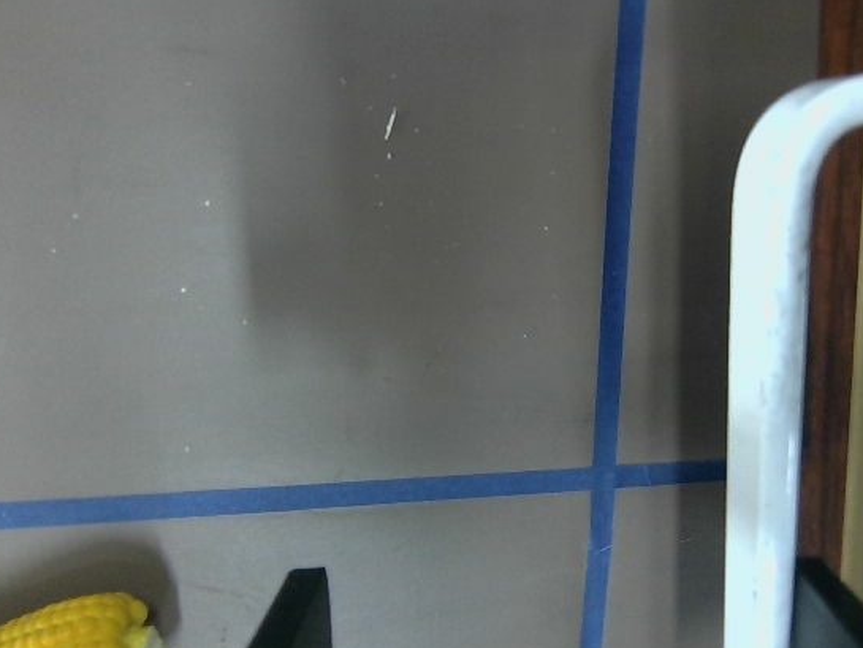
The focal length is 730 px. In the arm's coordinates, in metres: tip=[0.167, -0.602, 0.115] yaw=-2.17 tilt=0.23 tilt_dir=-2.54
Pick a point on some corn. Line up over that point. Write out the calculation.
Corn: at (91, 645)
Where the gripper would land: (456, 410)
Error right in the picture ≈ -0.122 m
Error up in the picture ≈ -0.055 m
Picture right, in the arm's axes = (cos(yaw), sin(yaw)) = (cos(-2.17), sin(-2.17)) = (-0.564, -0.826)
Picture up, in the arm's axes = (-sin(yaw), cos(yaw)) = (0.826, -0.564)
Move = error right × picture right + error up × picture up = -0.122 × (-0.564, -0.826) + (-0.055) × (0.826, -0.564) = (0.023, 0.132) m
New position = tip + move = (0.167, -0.602) + (0.023, 0.132) = (0.190, -0.470) m
Length of the move = √(0.023² + 0.132²) = 0.134 m
Lined up already (within 0.02 m)? 0.134 ≥ 0.02, so no
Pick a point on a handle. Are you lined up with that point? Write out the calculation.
Handle: at (790, 140)
Where the gripper would land: (456, 410)
Error right in the picture ≈ 0.031 m
Error up in the picture ≈ 0.091 m
Picture right, in the arm's axes = (cos(yaw), sin(yaw)) = (cos(-2.17), sin(-2.17)) = (-0.564, -0.826)
Picture up, in the arm's axes = (-sin(yaw), cos(yaw)) = (0.826, -0.564)
Move = error right × picture right + error up × picture up = 0.031 × (-0.564, -0.826) + 0.091 × (0.826, -0.564) = (0.058, -0.077) m
New position = tip + move = (0.167, -0.602) + (0.058, -0.077) = (0.225, -0.679) m
Length of the move = √(0.058² + (-0.077)²) = 0.096 m
Lined up (within 0.02 m)? 0.096 ≥ 0.02, so no
